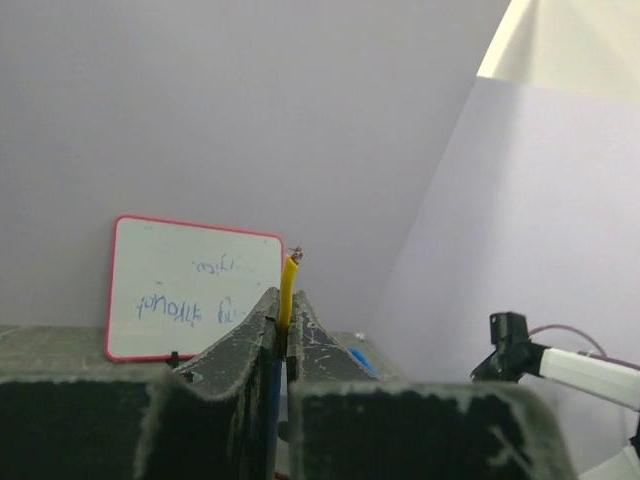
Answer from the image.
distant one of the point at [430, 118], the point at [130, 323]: point at [430, 118]
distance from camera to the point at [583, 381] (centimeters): 68.5
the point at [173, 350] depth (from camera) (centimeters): 92.1
